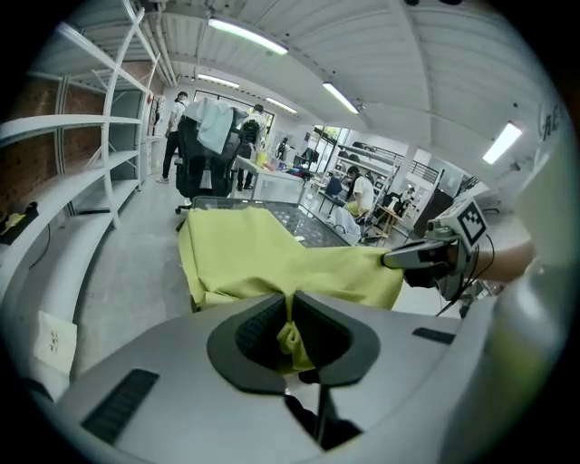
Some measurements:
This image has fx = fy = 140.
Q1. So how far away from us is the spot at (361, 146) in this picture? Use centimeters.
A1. 348.0 cm

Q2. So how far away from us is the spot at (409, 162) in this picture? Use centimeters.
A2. 273.7 cm

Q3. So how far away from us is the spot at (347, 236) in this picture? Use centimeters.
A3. 140.0 cm

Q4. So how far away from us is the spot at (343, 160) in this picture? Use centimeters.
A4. 395.0 cm

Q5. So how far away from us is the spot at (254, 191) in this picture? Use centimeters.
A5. 100.7 cm

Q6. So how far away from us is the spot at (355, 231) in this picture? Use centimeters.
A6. 152.0 cm

